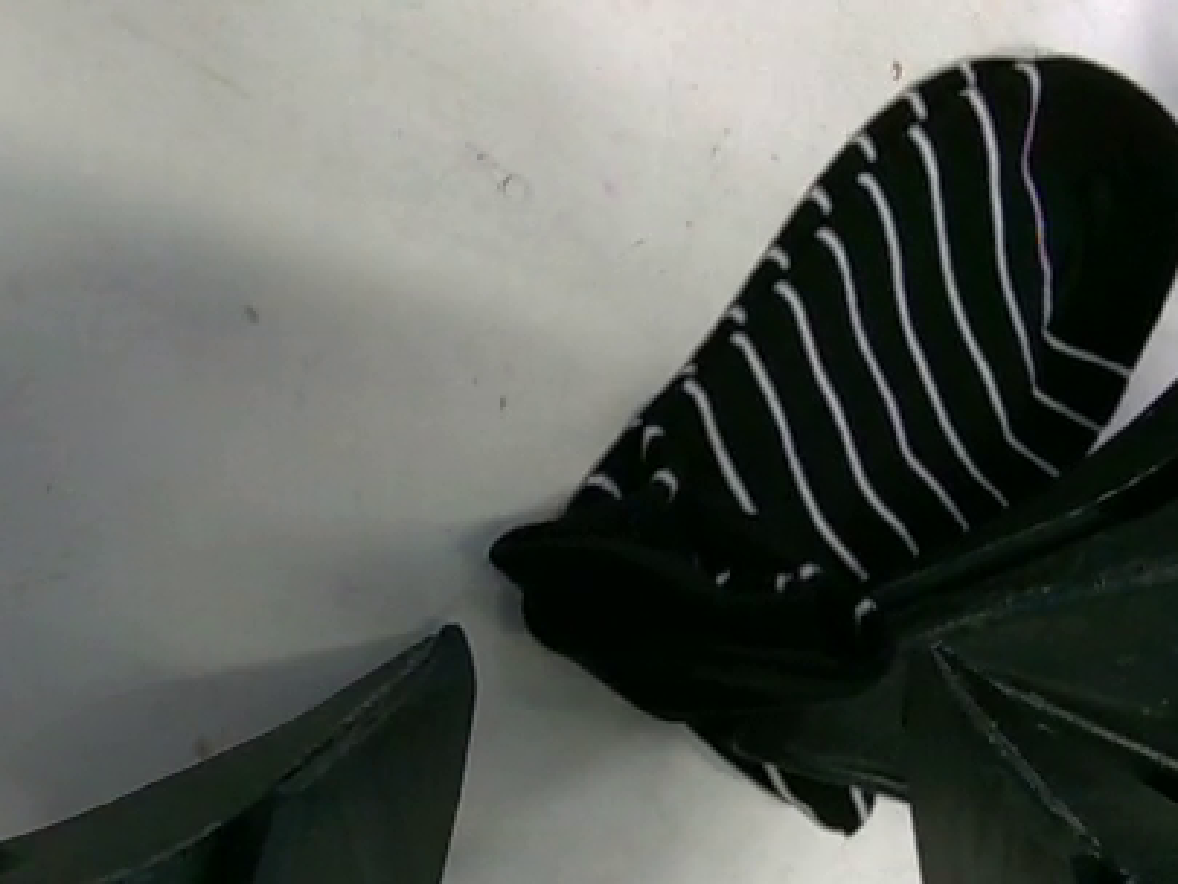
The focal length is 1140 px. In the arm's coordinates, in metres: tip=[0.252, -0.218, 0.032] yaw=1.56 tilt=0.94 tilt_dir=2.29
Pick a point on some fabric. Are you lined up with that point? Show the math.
Fabric: pixel (929, 347)
Spot straight below the gripper: (617, 636)
Gap right in the picture ≈ 0.071 m
Gap up in the picture ≈ 0.033 m
Picture right, in the arm's axes = (cos(yaw), sin(yaw)) = (cos(1.56), sin(1.56)) = (0.011, 1.000)
Picture up, in the arm's axes = (-sin(yaw), cos(yaw)) = (-1.000, 0.011)
Move = gap right × picture right + gap up × picture up = 0.071 × (0.011, 1.000) + 0.033 × (-1.000, 0.011) = (-0.032, 0.071) m
Goal = tip + move = (0.252, -0.218) + (-0.032, 0.071) = (0.220, -0.147) m
Length of the move = √((-0.032)² + 0.071²) = 0.078 m
Lined up (within 0.02 m)? 0.078 ≥ 0.02, so no
